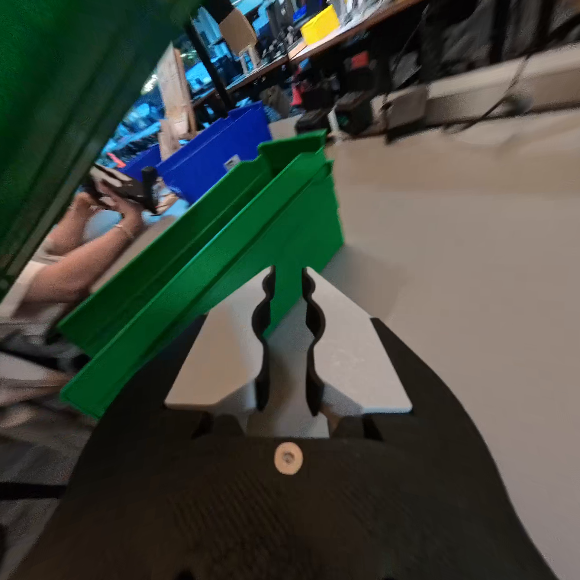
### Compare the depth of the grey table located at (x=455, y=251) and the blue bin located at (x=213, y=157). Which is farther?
The blue bin

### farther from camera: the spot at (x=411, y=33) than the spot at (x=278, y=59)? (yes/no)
No

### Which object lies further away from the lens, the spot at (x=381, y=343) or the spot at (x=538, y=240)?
The spot at (x=538, y=240)

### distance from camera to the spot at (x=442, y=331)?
20 cm

